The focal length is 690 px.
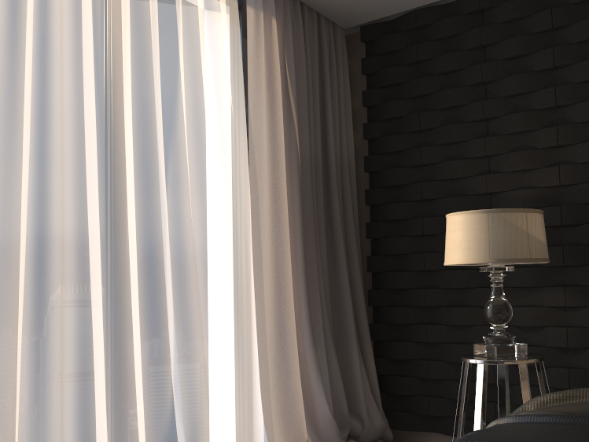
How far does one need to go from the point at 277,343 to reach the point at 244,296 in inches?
12.3

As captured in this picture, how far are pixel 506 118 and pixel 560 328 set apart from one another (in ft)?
3.63

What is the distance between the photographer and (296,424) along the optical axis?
11.3 ft

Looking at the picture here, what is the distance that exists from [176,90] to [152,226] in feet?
1.97

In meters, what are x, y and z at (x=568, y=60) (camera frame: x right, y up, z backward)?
(1.35, 0.79, -3.32)

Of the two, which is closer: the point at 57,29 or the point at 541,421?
the point at 541,421

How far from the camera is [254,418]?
334 cm

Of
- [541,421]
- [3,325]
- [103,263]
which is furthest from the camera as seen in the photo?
[103,263]

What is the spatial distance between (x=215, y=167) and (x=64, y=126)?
868mm

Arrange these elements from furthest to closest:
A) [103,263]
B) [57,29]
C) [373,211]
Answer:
1. [373,211]
2. [103,263]
3. [57,29]

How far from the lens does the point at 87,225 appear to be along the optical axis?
253 cm

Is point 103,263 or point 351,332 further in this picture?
point 351,332

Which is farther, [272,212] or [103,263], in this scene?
[272,212]

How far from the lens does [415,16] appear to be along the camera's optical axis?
3930mm

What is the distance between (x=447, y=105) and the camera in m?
3.76

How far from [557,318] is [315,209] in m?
1.38

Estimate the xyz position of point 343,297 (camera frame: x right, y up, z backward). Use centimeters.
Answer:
(27, -43, -382)

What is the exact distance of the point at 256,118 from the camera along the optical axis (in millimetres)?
3441

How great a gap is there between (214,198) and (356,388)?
1.36 meters

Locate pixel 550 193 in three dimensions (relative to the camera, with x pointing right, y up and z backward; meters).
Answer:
(1.28, 0.14, -3.36)

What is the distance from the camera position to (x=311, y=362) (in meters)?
3.47

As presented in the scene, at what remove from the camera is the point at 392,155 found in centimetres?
404

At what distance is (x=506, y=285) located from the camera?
3.50 metres
